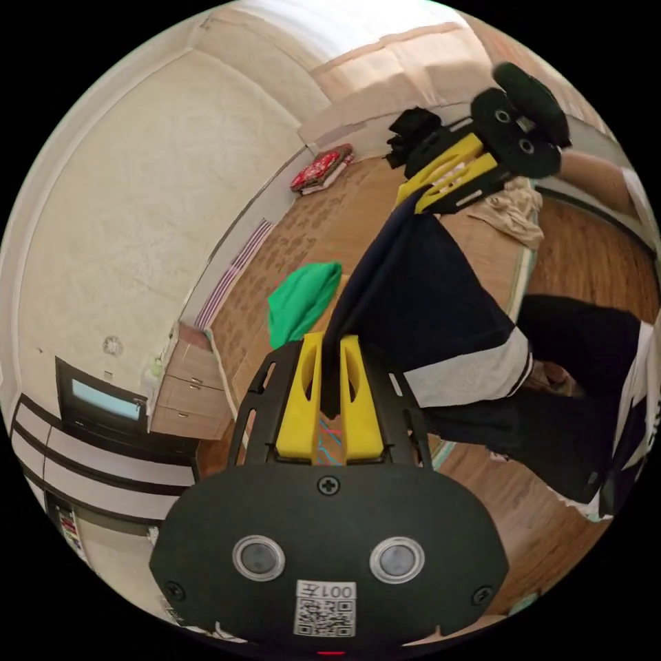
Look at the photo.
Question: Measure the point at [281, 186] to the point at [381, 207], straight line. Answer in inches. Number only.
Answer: 51.8

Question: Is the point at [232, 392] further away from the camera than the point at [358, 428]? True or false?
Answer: true

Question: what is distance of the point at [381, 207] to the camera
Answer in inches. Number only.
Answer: 34.0

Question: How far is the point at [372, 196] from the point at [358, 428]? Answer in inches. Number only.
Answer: 48.5

